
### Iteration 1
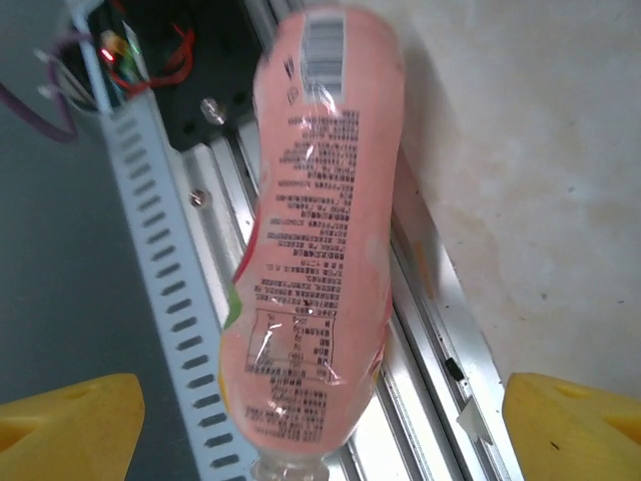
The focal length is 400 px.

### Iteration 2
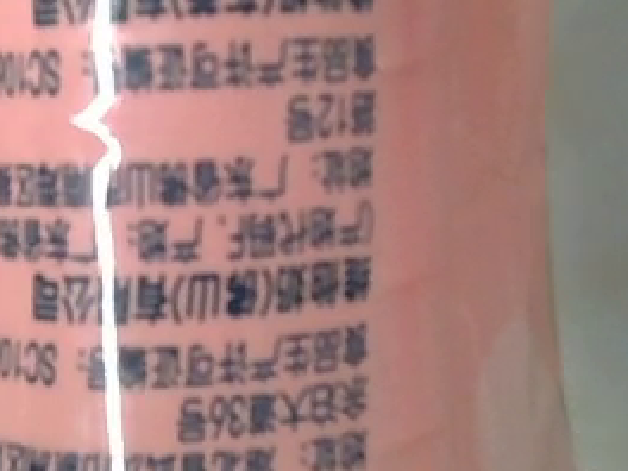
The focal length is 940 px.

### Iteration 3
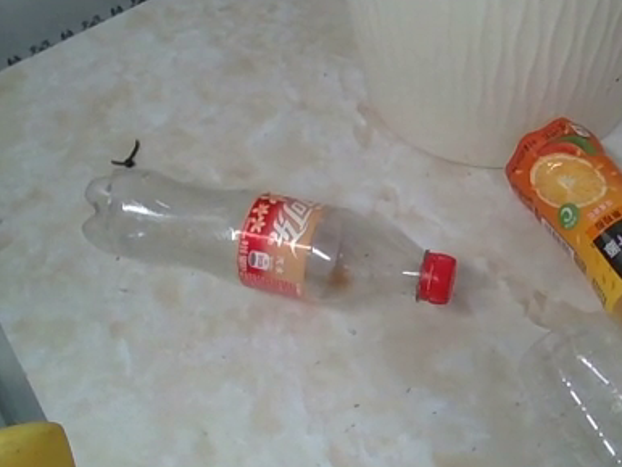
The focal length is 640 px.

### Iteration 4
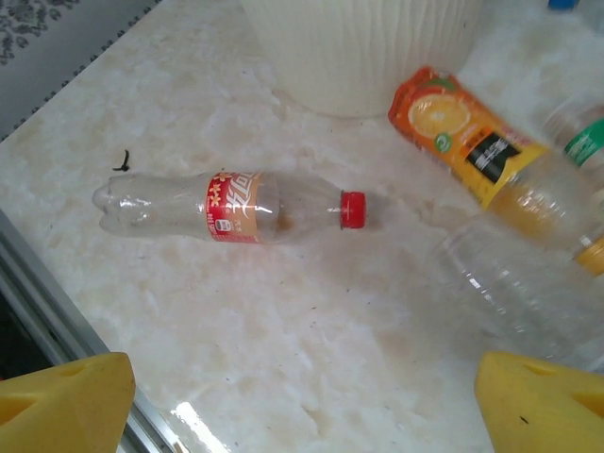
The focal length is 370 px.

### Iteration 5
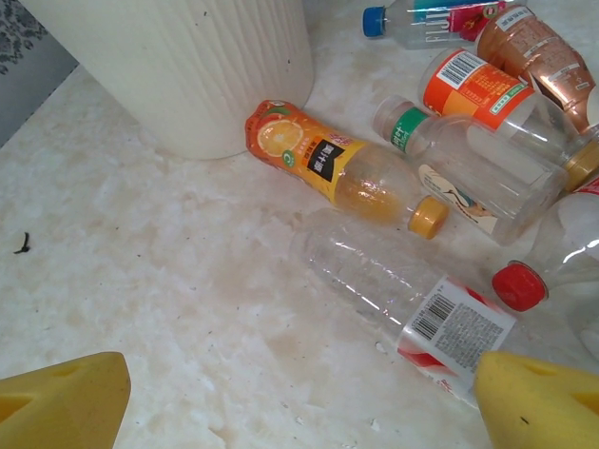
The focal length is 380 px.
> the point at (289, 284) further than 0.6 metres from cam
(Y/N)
N
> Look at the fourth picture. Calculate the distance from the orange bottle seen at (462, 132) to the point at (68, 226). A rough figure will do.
0.41 metres
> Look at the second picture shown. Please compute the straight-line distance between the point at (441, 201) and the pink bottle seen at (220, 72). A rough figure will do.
0.02 metres
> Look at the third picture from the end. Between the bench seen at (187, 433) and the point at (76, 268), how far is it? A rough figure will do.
0.16 metres
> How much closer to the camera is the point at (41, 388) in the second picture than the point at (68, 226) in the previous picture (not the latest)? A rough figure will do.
0.35 metres
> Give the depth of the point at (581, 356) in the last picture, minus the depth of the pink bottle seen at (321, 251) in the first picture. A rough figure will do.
0.11 metres
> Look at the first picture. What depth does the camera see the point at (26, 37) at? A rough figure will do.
0.29 metres
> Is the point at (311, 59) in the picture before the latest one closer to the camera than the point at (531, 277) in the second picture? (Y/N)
N
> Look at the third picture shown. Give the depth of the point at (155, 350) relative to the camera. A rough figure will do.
0.42 metres
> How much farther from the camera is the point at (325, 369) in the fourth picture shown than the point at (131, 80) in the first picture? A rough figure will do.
0.04 metres
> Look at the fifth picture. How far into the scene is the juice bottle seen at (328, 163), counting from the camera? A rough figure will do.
0.31 metres
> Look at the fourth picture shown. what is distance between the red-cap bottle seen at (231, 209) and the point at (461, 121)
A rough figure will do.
0.19 metres
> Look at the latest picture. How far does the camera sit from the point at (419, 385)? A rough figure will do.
0.27 metres
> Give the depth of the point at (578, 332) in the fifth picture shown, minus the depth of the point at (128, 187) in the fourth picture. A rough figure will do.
-0.08 metres
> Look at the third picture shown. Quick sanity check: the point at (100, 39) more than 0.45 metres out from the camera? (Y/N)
Y
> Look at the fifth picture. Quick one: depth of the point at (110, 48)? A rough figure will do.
0.29 metres
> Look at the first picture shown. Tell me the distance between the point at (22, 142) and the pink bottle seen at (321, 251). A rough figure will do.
0.27 metres
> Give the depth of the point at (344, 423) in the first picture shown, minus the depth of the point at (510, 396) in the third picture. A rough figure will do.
-0.22 metres
